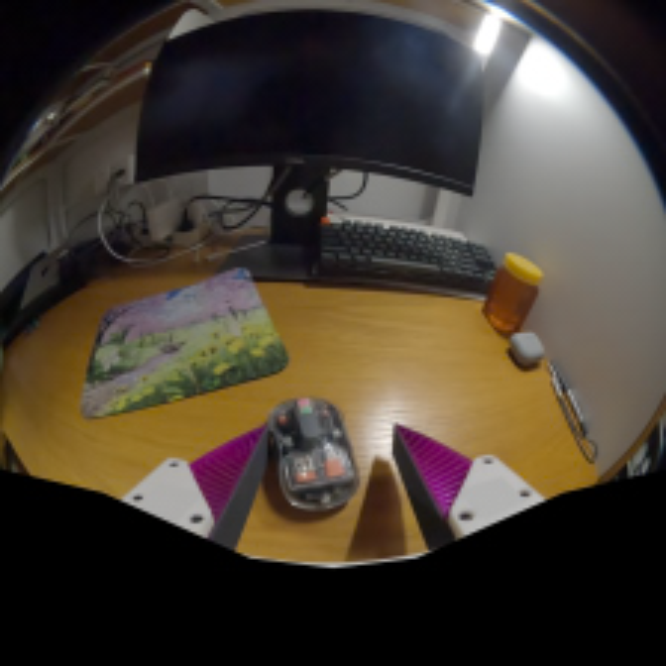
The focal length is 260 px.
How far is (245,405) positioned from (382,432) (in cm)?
12.8

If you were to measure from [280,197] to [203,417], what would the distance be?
1.275 ft

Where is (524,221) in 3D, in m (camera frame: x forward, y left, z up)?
(0.348, -0.355, 0.205)

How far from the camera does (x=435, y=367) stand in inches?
11.42

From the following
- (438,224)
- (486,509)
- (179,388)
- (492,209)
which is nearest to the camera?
(486,509)

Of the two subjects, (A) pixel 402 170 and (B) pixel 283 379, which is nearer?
(B) pixel 283 379

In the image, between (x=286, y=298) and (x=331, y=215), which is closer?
(x=286, y=298)

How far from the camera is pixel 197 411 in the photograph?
21.2cm

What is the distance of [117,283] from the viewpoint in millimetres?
360

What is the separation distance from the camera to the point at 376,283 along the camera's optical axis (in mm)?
405

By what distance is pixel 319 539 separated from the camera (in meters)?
0.14

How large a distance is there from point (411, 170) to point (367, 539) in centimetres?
43.6

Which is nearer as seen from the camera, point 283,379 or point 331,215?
point 283,379

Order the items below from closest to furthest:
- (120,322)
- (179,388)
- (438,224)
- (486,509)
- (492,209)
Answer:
(486,509) < (179,388) < (120,322) < (492,209) < (438,224)

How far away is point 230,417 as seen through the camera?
0.699 feet

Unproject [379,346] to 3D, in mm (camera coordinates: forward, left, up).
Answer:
(307, -54, -17)

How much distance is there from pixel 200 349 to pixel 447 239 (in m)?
0.47

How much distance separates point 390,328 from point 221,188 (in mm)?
524

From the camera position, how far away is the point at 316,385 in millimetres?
254

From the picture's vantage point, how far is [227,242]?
1.665ft

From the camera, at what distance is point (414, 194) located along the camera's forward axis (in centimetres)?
59.1

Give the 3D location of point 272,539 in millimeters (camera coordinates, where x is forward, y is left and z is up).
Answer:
(136, 44, -149)

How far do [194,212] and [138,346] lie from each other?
37.4 cm
